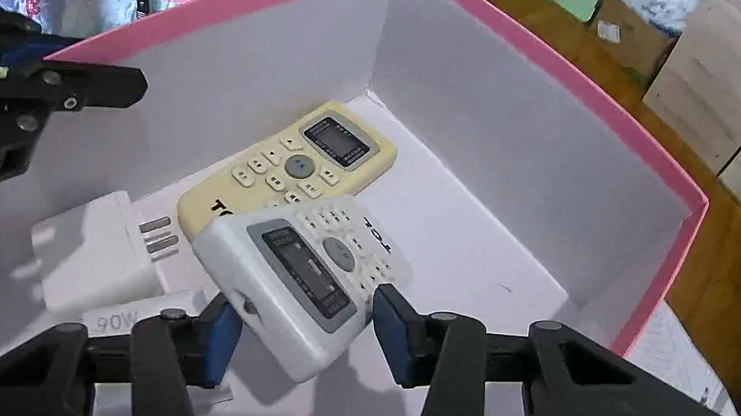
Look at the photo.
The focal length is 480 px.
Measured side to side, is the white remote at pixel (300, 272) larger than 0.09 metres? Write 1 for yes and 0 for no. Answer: 0
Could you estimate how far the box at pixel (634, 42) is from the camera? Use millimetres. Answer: Depth: 1581 millimetres.
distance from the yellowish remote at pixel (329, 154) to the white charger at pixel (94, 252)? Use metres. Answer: It comes to 0.133 metres.
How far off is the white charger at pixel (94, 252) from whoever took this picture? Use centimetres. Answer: 20.8 centimetres.
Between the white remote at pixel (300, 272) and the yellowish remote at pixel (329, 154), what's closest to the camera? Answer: The white remote.
